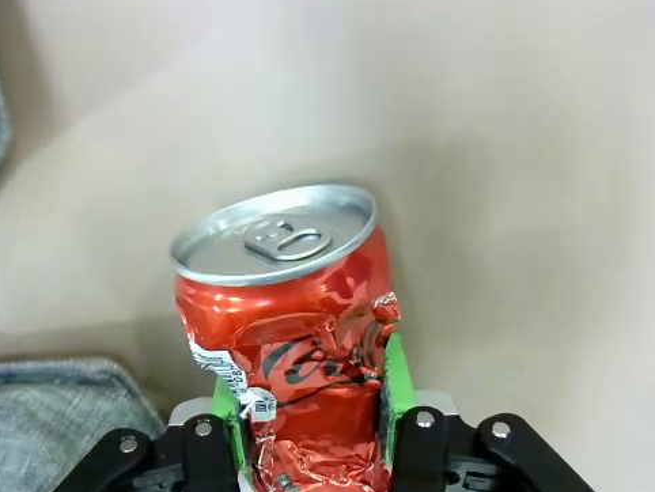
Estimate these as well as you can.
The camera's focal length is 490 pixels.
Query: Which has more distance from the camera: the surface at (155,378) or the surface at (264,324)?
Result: The surface at (155,378)
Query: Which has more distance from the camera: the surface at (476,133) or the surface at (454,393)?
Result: The surface at (454,393)
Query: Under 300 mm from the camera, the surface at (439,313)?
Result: Yes
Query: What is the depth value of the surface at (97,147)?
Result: 146 mm
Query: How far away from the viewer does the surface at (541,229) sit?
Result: 155 mm
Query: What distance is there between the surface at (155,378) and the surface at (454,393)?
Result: 118 mm
